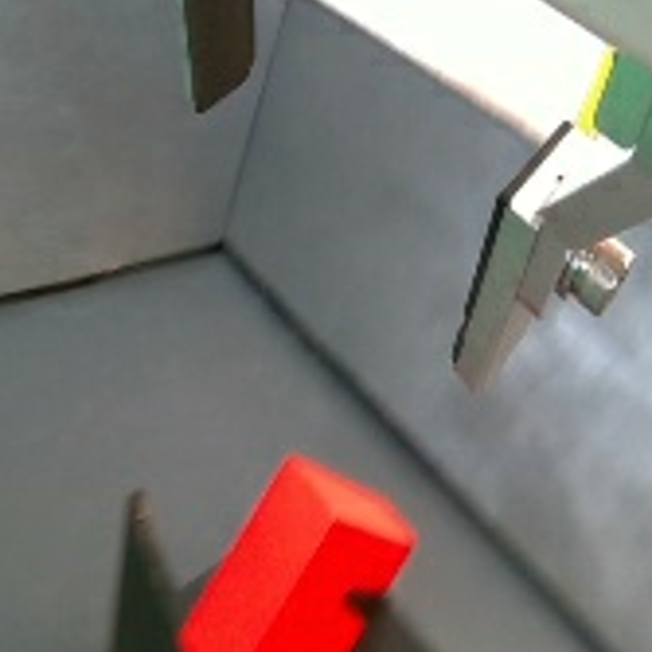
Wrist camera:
Input: What's the additional depth of the surface at (314, 154) compared with the surface at (517, 525) (cm)?
Output: 13.9
Input: What's the additional depth of the surface at (505, 91) compared with the surface at (154, 353) (cm)?
Output: 15.7
Input: The surface at (87, 52) — depth (cm)?
Output: 44.7
Input: What's the camera's distance to the surface at (579, 443) (cm)?
Output: 39.3
Input: If I drew a straight line from the surface at (466, 447) to the surface at (579, 443), how long would it be (cm)?
Output: 7.0
Input: How much distance lies between the surface at (154, 353) and the surface at (87, 52), point to point (cm)?
Output: 18.1
Input: What depth would a depth sensor at the camera report for the surface at (466, 447) (cm)?
Output: 41.0
Input: What distance is there between the surface at (505, 91) and the surface at (517, 525) (cm)?
Output: 31.9
